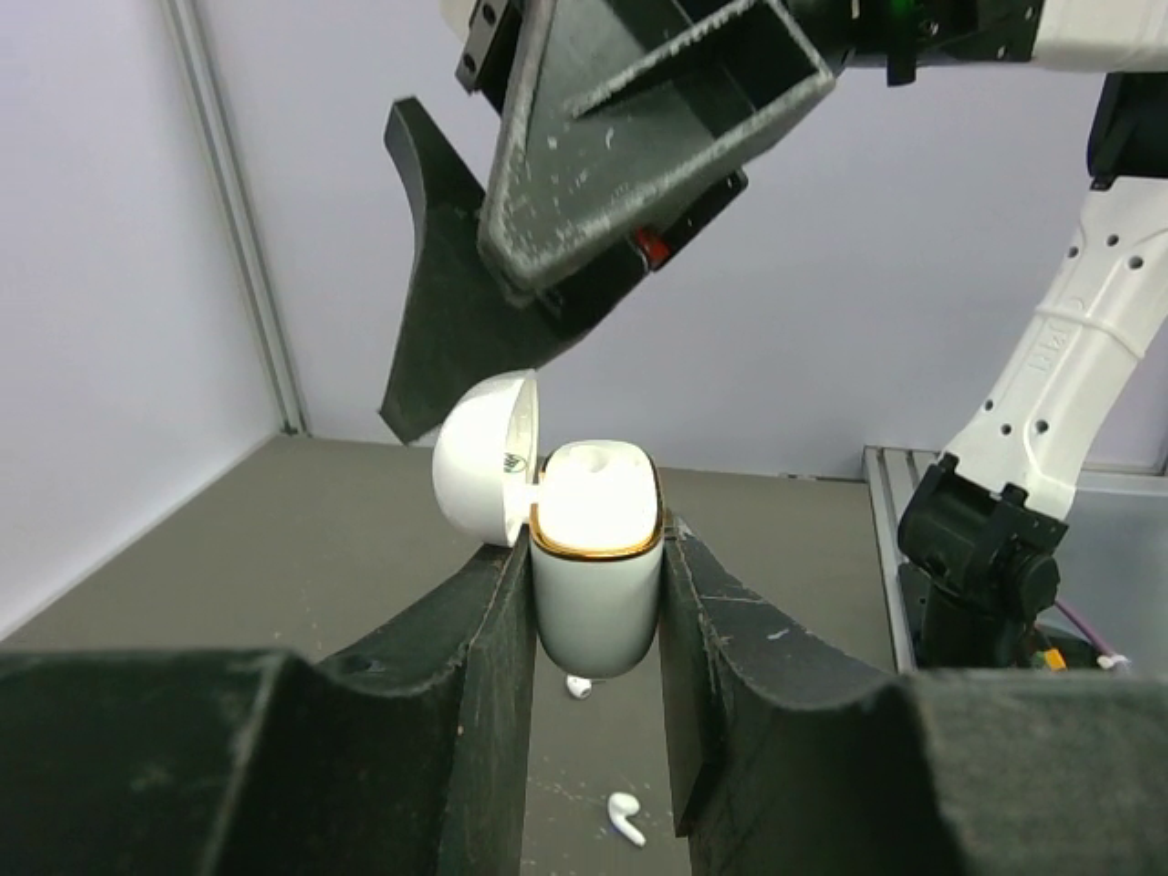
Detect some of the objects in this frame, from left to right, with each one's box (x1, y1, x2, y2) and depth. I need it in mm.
white earbud: [566, 675, 591, 701]; 506 mm
white earbud: [608, 792, 646, 847]; 422 mm

